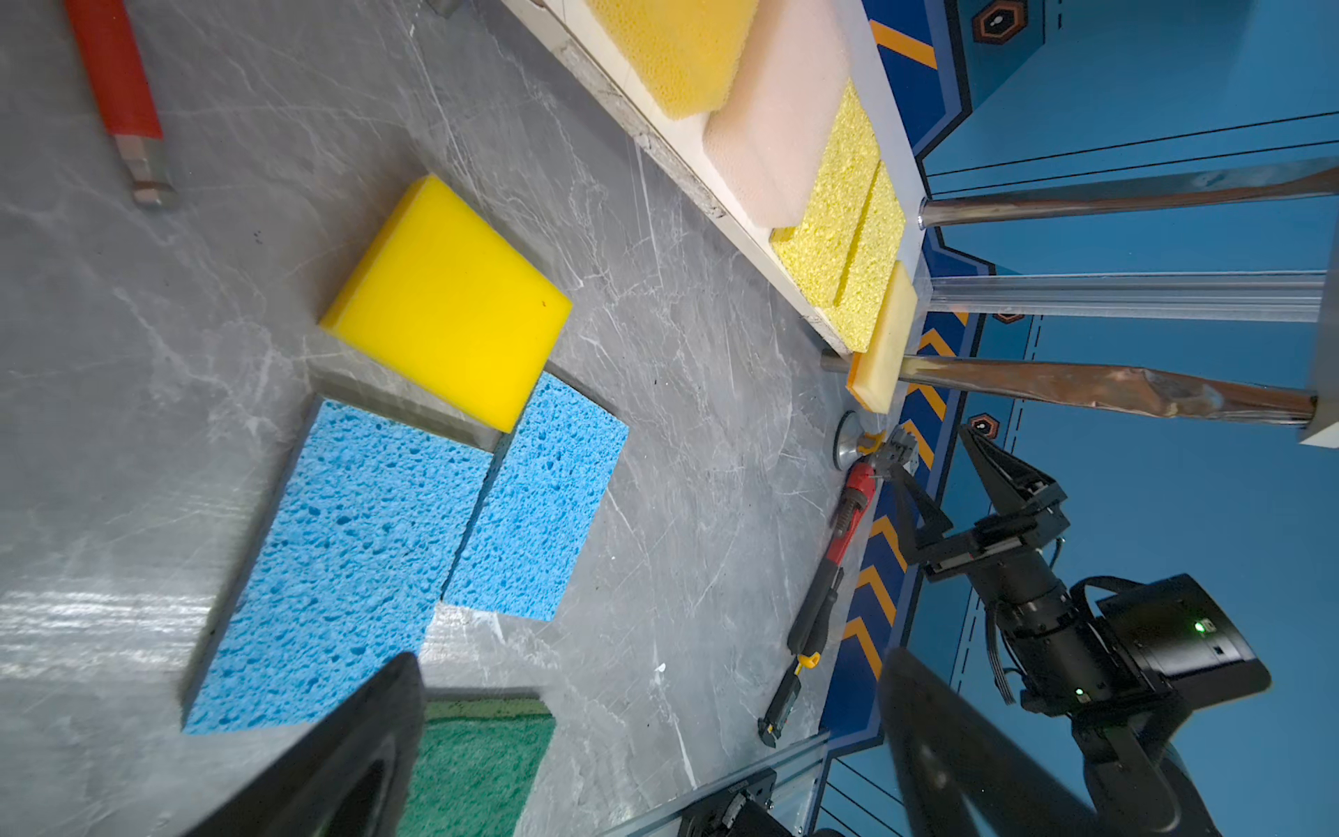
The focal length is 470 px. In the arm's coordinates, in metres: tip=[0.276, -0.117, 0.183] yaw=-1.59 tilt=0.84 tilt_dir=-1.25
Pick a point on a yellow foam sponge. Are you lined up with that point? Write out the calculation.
Yellow foam sponge: pixel (443, 306)
Going straight down, the gripper lands at: (379, 482)
Gap right in the image ~ 0.029 m
Gap up in the image ~ 0.069 m
Image right, in the arm's axes = (cos(yaw), sin(yaw)) = (cos(-1.59), sin(-1.59)) = (-0.019, -1.000)
Image up, in the arm's axes = (-sin(yaw), cos(yaw)) = (1.000, -0.019)
Move = gap right * image right + gap up * image up = 0.029 * (-0.019, -1.000) + 0.069 * (1.000, -0.019) = (0.068, -0.030) m
Goal = tip + move = (0.276, -0.117) + (0.068, -0.030) = (0.344, -0.147) m
Distance to move = sqrt(0.068**2 + (-0.030)**2) = 0.074 m
Lined up (within 0.02 m)? 0.074 >= 0.02, so no
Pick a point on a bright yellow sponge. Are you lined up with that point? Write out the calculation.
Bright yellow sponge: pixel (853, 315)
Going straight down, the gripper lands at: (379, 482)
Gap right in the image ~ 0.323 m
Gap up in the image ~ 0.059 m
Image right, in the arm's axes = (cos(yaw), sin(yaw)) = (cos(-1.59), sin(-1.59)) = (-0.019, -1.000)
Image up, in the arm's axes = (-sin(yaw), cos(yaw)) = (1.000, -0.019)
Move = gap right * image right + gap up * image up = 0.323 * (-0.019, -1.000) + 0.059 * (1.000, -0.019) = (0.053, -0.324) m
Goal = tip + move = (0.276, -0.117) + (0.053, -0.324) = (0.329, -0.441) m
Distance to move = sqrt(0.053**2 + (-0.324)**2) = 0.328 m
Lined up (within 0.02 m)? 0.328 >= 0.02, so no
